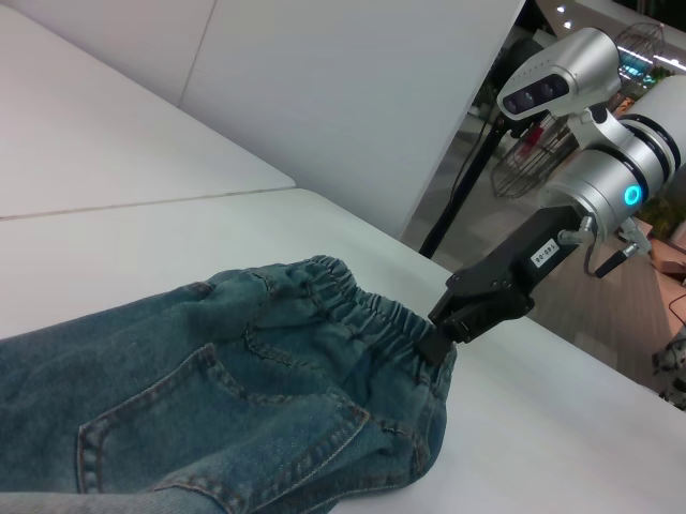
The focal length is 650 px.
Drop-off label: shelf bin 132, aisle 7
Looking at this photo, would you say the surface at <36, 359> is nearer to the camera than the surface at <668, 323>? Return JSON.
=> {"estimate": true}
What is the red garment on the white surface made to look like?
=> The garment is blue, not red, and it looks like denim.
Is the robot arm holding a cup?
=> No, its gripper is at the edge of a piece of clothing.
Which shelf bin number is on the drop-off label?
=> Bin 132
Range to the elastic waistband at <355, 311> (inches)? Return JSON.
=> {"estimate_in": 18.5}
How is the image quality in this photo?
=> Fairly clear, slightly grainy
